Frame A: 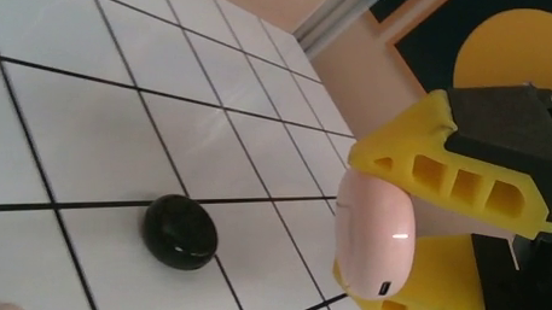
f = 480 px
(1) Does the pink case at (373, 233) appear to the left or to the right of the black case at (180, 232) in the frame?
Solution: right
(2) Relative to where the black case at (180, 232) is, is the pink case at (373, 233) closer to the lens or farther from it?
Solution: closer
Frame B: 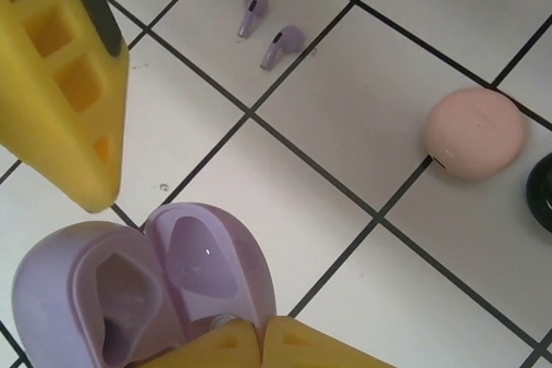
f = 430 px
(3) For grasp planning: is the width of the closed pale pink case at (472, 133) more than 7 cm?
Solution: no
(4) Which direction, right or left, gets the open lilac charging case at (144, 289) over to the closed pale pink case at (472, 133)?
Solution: right
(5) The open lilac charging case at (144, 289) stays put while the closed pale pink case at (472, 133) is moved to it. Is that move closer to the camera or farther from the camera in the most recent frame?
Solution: closer
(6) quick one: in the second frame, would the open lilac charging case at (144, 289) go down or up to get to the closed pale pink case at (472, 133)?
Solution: up
